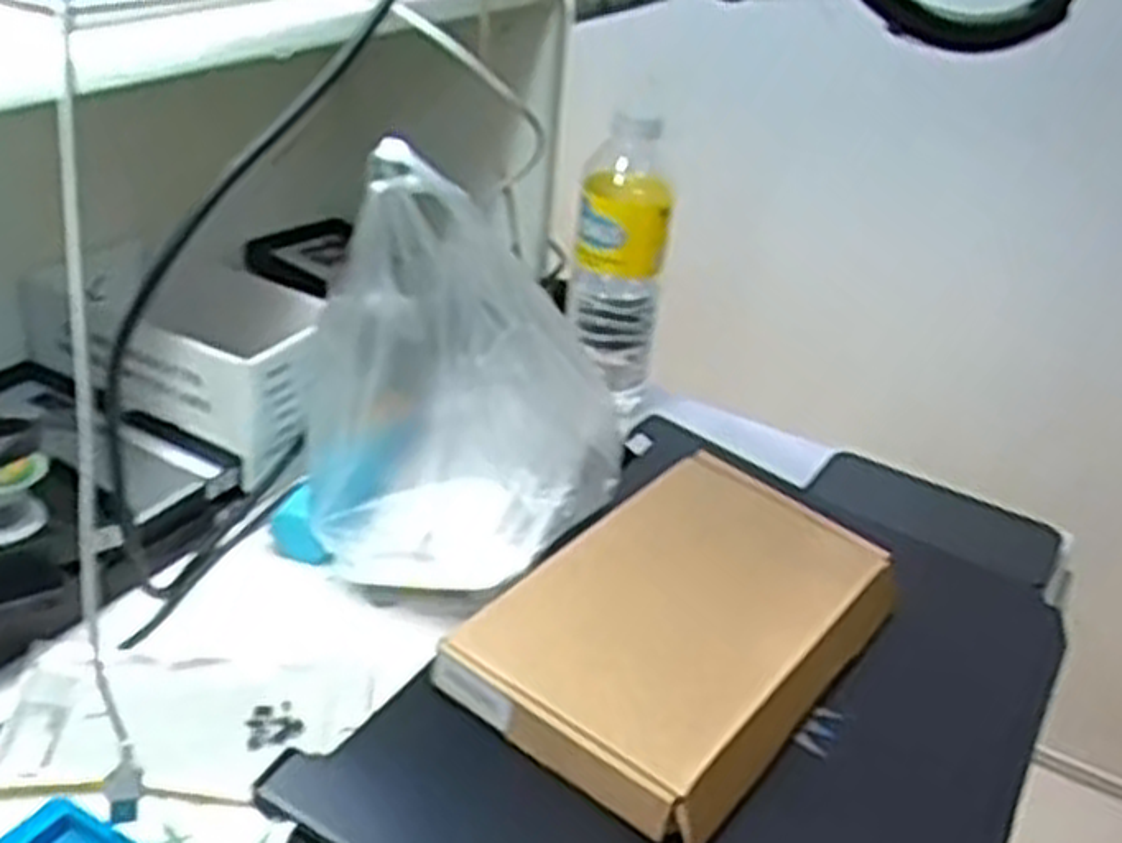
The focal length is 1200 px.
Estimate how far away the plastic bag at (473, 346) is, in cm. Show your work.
Edges: (400, 138), (400, 588)
True size ~ 23.3 cm
Apparent size = 588 - 138 = 450 px
Distance = focal length * true size / apparent size = 1200 * 23.3 / 450 = 62.1 cm
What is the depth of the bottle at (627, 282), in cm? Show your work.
Edges: (661, 119), (617, 411)
True size ~ 20.6 cm
Apparent size = sqrt((661 - 617)**2 + (411 - 119)**2) = 295 px
Distance = focal length * true size / apparent size = 1200 * 20.6 / 295 = 83.8 cm
